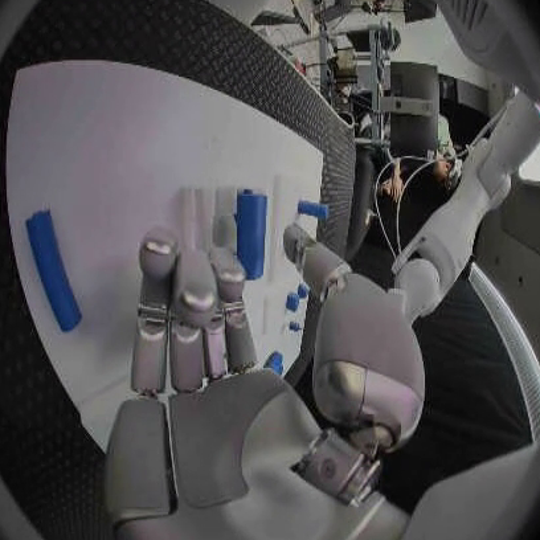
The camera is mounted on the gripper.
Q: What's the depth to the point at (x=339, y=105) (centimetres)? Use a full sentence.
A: From the viewpoint of this photo, the point at (x=339, y=105) is 103.0 centimeters away.
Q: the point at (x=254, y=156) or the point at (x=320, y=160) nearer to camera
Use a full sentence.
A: Of the point at (x=254, y=156) and the point at (x=320, y=160), the shallower in depth is the point at (x=254, y=156).
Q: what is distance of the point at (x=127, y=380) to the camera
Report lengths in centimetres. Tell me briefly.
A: The point at (x=127, y=380) is at a depth of 10.0 centimeters.
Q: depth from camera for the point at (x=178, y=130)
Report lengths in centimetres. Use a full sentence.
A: Measured from the camera, the point at (x=178, y=130) is 9.8 centimeters away.
